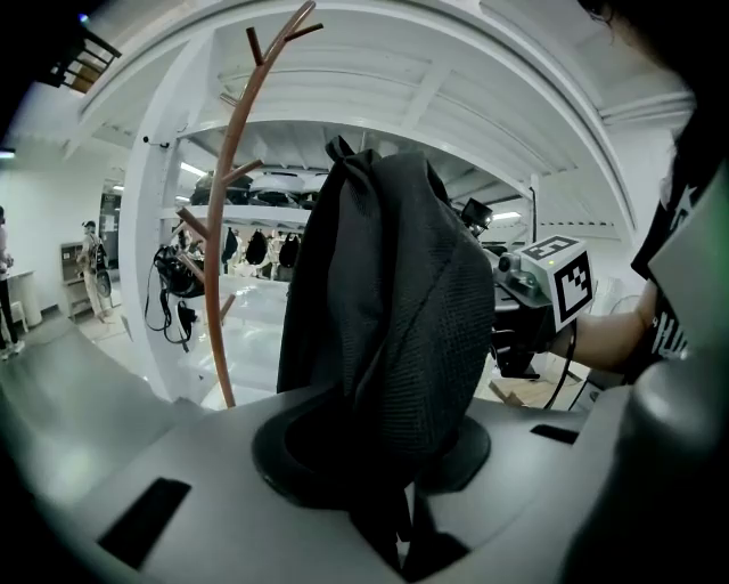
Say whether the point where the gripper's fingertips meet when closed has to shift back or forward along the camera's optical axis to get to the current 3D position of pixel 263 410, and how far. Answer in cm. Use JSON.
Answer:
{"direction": "back", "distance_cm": 4.8}

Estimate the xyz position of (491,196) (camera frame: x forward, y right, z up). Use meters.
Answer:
(0.879, 0.826, 0.624)

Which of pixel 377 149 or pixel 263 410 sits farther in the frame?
pixel 377 149

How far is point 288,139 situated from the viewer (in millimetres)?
660

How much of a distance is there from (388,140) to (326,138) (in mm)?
303

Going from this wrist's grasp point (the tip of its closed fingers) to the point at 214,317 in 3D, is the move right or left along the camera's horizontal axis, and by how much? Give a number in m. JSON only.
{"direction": "left", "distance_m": 0.355}

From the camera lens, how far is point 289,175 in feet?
2.28

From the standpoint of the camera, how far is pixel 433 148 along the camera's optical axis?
595 mm

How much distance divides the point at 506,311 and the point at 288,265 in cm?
123.6

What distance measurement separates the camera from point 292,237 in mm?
1184

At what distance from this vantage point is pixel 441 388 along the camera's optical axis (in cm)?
6.3

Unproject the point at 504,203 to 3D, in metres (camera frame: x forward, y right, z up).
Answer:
(0.855, 0.904, 0.577)

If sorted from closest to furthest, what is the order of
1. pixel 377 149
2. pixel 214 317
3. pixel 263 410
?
pixel 263 410, pixel 214 317, pixel 377 149

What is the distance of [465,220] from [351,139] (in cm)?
65.5

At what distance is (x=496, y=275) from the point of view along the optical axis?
0.602ft

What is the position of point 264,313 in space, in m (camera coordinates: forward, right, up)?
(0.677, -0.427, -0.088)

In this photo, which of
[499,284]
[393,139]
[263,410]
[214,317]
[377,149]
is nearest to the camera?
[263,410]

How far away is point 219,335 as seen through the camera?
34.3 centimetres

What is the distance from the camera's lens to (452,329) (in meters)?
0.07

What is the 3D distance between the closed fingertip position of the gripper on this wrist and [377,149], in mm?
989

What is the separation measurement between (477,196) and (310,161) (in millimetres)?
1132

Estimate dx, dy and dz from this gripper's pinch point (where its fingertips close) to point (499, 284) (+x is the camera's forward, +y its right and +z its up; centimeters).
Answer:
(6.4, 15.3, 6.3)

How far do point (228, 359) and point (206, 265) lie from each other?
93.2 centimetres

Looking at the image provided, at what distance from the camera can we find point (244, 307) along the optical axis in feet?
2.27

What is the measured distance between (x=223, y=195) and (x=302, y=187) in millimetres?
482

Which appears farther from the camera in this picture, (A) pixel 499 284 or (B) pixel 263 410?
(A) pixel 499 284
